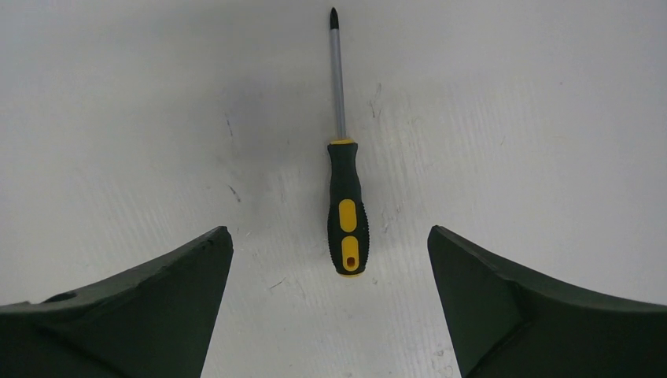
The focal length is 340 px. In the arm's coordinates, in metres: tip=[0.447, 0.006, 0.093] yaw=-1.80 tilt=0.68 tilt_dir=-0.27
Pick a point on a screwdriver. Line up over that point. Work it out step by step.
Screwdriver: pixel (348, 220)
Spot straight below the gripper: (328, 202)
Gap right in the picture ≈ 0.011 m
Gap up in the picture ≈ -0.010 m
Picture right, in the arm's axes = (cos(yaw), sin(yaw)) = (cos(-1.80), sin(-1.80)) = (-0.227, -0.974)
Picture up, in the arm's axes = (-sin(yaw), cos(yaw)) = (0.974, -0.227)
Move = gap right * picture right + gap up * picture up = 0.011 * (-0.227, -0.974) + (-0.010) * (0.974, -0.227) = (-0.012, -0.008) m
Goal = tip + move = (0.447, 0.006) + (-0.012, -0.008) = (0.435, -0.002) m
Length of the move = sqrt((-0.012)^2 + (-0.008)^2) = 0.014 m
Lined up before moving (within 0.02 m)? 0.014 < 0.02, so yes
